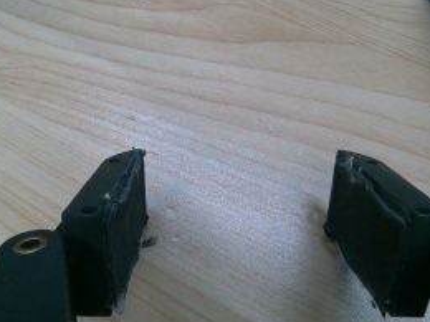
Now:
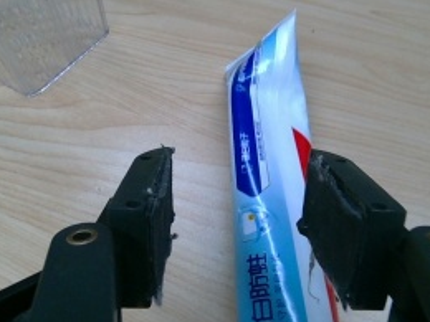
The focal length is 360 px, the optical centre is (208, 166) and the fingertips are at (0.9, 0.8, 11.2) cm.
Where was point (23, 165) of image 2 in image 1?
[140, 85]
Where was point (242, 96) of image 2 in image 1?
out of view
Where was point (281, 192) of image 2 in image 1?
out of view
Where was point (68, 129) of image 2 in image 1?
[204, 40]
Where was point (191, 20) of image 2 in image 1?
out of view
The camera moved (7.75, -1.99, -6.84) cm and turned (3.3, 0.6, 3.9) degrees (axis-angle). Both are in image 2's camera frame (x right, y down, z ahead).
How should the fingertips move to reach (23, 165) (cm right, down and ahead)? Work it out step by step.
Same point in image 1: (140, 85)
Lens distortion: small
Without the rotation = (140, 85) rotated by (-3.3, -0.6, -3.9) degrees = (132, 111)
Shift in x = 132 - 23 = 109 px
Pixels from centre = 132 - 208 = -76 px
Depth = (focal length * move right - pixels from centre * move ahead) / shift = (360 * 7.75 - (-76) * (-6.84)) / 109 = (2790 - 519.84) / 109 = 2270.16 / 109 = 20.8 cm
Right of the camera = (x - centre x) * depth / focal length = (23 - 208) * 20.8 / 360 = -10.7 cm
Down from the camera = (y - centre y) * depth / focal length = (165 - 166) * 20.8 / 360 = -0.1 cm
Offset = (right, down, depth) - fingertips = (-10.7, -0.1, 20.8) - (0.9, 0.8, 11.2) = (-11.6, -0.9, 9.6) cm
Is that point where the fingertips would close? no
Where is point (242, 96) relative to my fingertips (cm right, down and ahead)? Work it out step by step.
Same point in image 1: out of view, so can't triangulate
Estimated depth ≈ 17.8 cm
Right of the camera = (x - centre x) * depth / focal length = (242 - 208) * 17.8 / 360 = 1.7 cm
Down from the camera = (y - centre y) * depth / focal length = (96 - 166) * 17.8 / 360 = -3.5 cm
Offset = (right, down, depth) - fingertips = (1.7, -3.5, 17.8) - (0.9, 0.8, 11.2) = (0.8, -4.3, 6.6) cm
Is that point where the fingertips would close? no
